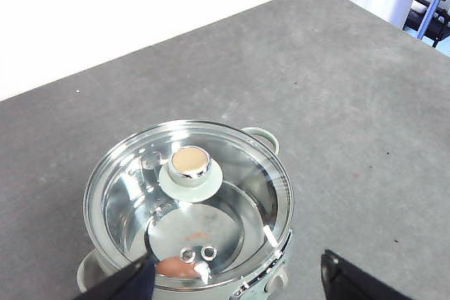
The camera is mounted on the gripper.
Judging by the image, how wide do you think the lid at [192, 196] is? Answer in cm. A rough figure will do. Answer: 24
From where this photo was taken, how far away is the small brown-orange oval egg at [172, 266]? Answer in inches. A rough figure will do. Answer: 17
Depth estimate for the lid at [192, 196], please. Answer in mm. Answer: 395
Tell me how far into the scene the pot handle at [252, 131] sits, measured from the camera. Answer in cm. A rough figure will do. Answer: 53
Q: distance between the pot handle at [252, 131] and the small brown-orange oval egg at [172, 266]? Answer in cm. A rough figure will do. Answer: 23
